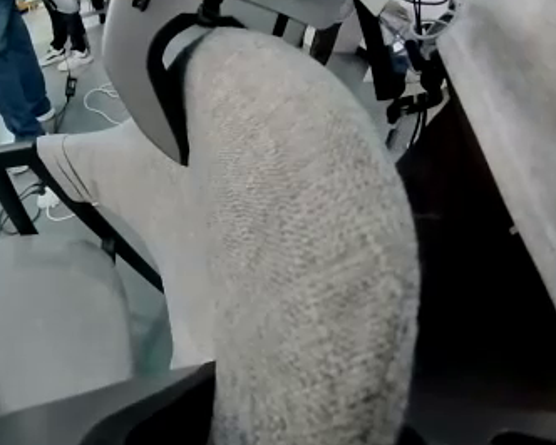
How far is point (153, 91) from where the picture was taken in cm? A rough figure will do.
11 cm

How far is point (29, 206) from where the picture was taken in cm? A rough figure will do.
84 cm

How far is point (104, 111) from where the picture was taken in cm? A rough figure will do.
126 cm

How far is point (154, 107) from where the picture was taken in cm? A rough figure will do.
12 cm

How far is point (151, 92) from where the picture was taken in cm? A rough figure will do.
11 cm

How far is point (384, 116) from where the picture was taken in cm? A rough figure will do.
194 cm

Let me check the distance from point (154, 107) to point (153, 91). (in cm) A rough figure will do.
1 cm

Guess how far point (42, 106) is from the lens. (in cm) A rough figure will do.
106 cm

